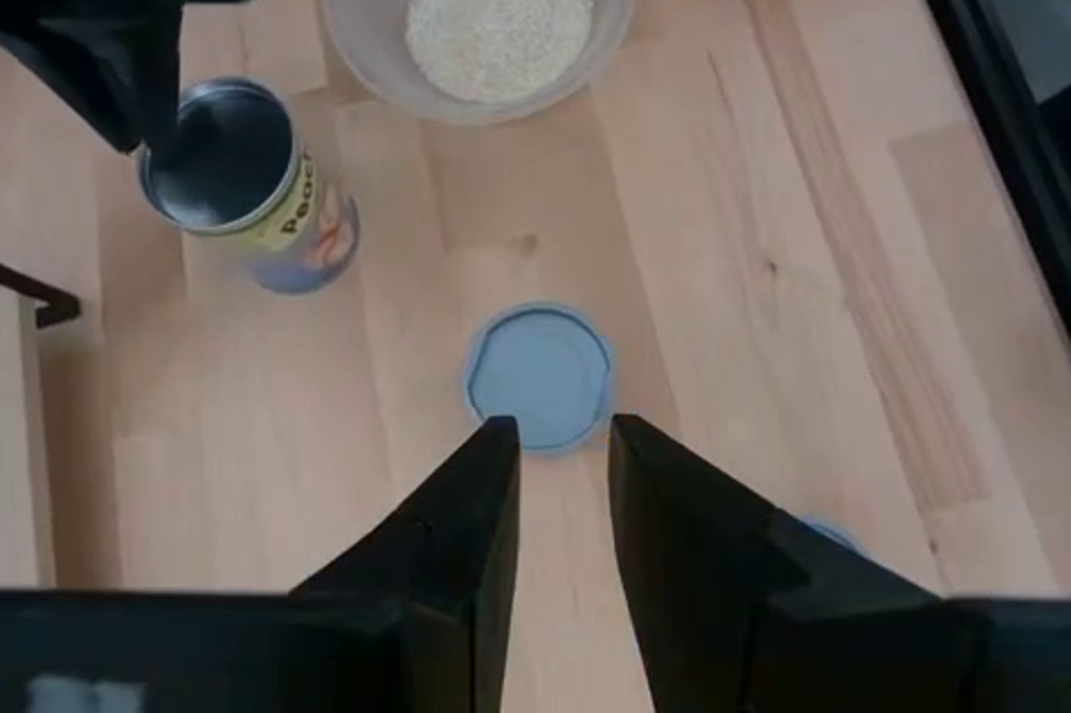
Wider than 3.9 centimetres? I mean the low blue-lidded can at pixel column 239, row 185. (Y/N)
Y
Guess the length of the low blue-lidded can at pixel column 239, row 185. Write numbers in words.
eleven centimetres
